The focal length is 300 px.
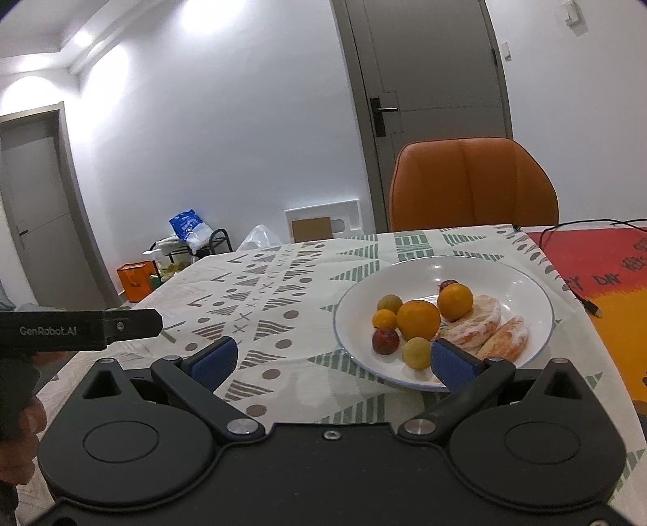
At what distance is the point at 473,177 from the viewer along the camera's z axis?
2.403 feet

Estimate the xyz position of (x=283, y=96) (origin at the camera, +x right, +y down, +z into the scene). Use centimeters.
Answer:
(-28.5, -99.6, 155.6)

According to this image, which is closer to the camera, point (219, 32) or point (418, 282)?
point (418, 282)

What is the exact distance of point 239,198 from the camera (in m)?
1.876

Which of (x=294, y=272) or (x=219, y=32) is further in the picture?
(x=219, y=32)

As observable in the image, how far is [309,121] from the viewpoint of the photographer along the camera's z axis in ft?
5.241

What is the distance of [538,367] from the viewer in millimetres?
204

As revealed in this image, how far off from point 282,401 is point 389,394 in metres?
0.091

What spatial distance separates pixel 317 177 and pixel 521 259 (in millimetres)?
1505

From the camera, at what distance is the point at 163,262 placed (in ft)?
6.807

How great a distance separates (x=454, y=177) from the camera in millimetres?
732

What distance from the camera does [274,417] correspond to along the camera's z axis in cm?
22.4

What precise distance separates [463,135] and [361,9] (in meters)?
0.945

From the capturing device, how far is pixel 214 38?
142.9cm

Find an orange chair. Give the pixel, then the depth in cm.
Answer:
(473, 186), 73.8 cm

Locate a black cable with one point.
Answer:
(592, 308)

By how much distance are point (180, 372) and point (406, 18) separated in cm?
188.0

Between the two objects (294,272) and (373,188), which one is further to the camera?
(373,188)

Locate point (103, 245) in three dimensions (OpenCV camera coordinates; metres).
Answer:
(-2.110, -0.198, 2.206)

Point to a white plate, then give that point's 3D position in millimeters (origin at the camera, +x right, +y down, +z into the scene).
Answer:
(521, 283), at (196, 17, 268)
